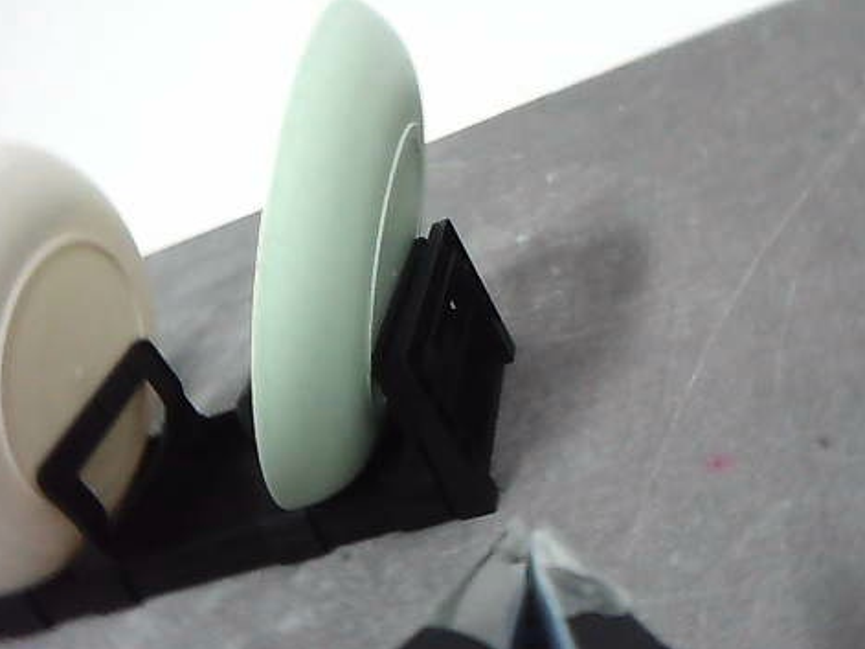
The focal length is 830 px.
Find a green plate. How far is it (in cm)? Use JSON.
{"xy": [324, 256], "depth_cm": 25.0}
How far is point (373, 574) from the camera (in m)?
0.333
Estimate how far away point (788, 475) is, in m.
0.285
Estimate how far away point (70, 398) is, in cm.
37.1
